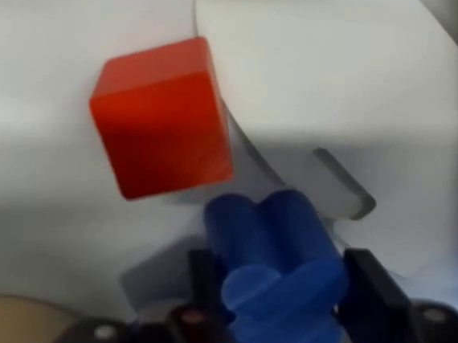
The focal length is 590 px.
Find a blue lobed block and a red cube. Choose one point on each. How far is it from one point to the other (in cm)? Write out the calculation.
Blue lobed block: pixel (280, 288), depth ≈ 15.4 cm
Red cube: pixel (165, 127), depth ≈ 13.8 cm
Gap in the image plane ≈ 5.0 cm
Depth gap = 15.4 - 13.8 = 1.6 cm
Distance = √(gap in the image plane² + depth gap²) = √(5.0² + 1.6²) = 5.2 cm
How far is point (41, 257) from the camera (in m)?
0.189
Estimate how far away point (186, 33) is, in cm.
15.8
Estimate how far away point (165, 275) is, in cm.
19.7
